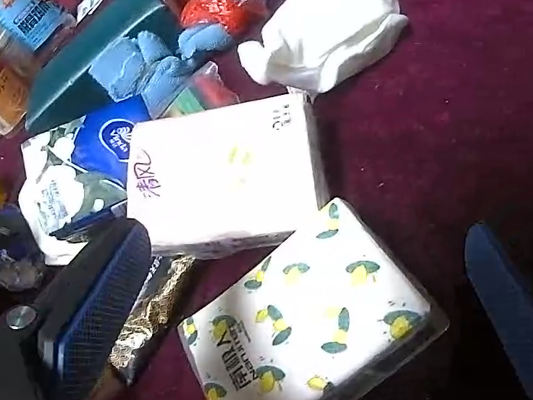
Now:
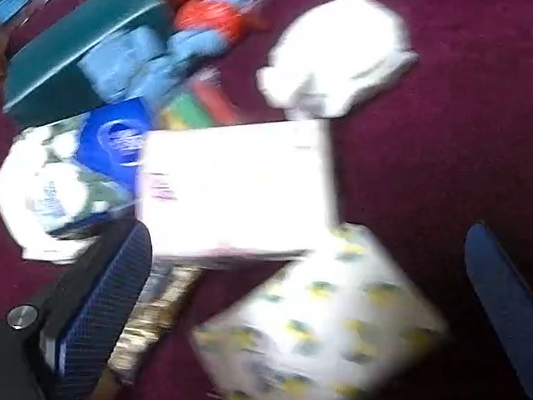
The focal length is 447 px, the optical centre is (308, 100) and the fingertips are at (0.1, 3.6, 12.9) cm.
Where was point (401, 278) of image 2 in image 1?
[382, 254]
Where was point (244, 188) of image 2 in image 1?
[226, 170]
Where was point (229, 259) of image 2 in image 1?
[216, 246]
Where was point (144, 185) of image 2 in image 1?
[131, 176]
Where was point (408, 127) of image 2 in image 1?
[403, 93]
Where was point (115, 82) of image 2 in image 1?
[122, 86]
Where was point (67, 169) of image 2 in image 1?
[66, 170]
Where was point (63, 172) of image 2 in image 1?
[63, 174]
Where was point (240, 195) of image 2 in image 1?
[222, 177]
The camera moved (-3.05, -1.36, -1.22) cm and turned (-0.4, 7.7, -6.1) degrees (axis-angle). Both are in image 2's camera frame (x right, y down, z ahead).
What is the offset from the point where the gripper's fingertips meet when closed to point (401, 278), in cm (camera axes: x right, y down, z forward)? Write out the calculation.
In image 1: (382, 254)
Lens distortion: large, but it has little effect on this depth
Without the rotation = (382, 254) rotated by (0.4, -7.7, 6.1) degrees = (305, 253)
Parallax in x = 305 − 401 = -96 px
Pixels from centre = 305 − 308 = -3 px
Depth = (focal length × move right − pixels from centre × move ahead) ÷ parallax = (447 × (-3.05) − (-3) × (-1.22)) ÷ (-96) = (-1363.35 − 3.66) ÷ (-96) = -1367.01 ÷ (-96) = 14.2 cm
Right of the camera ≈ 3.2 cm
Down from the camera ≈ 6.1 cm
Offset = (right, down, depth) − fingertips = (3.2, 6.1, 14.2) − (0.1, 3.6, 12.9) = (3.1, 2.5, 1.3) cm
Would closing now pinch that exact spot? no
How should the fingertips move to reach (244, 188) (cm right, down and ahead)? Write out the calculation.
In image 1: (226, 170)
Lens distortion: small
Without the rotation = (226, 170) rotated by (0.4, -7.7, 6.1) degrees = (155, 157)
Parallax in x = 155 − 244 = -89 px
Pixels from centre = 155 − 308 = -153 px
Depth = (focal length × move right − pixels from centre × move ahead) ÷ parallax = (447 × (-3.05) − (-153) × (-1.22)) ÷ (-89) = (-1363.35 − 186.66) ÷ (-89) = -1550.01 ÷ (-89) = 17.4 cm
Right of the camera = (x − centre x) × depth ÷ focal length = (244 − 308) × 17.4 ÷ 447 = -2.5 cm
Down from the camera = (y − centre y) × depth ÷ focal length = (188 − 100) × 17.4 ÷ 447 = 3.4 cm
Offset = (right, down, depth) − fingertips = (-2.5, 3.4, 17.4) − (0.1, 3.6, 12.9) = (-2.6, -0.2, 4.5) cm
Would closing now pinch that exact spot? no
